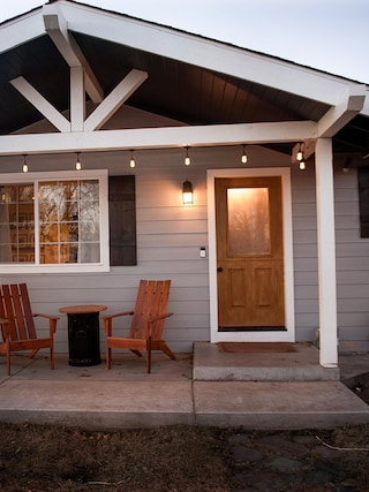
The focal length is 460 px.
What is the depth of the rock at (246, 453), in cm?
289.5
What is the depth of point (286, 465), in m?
2.742
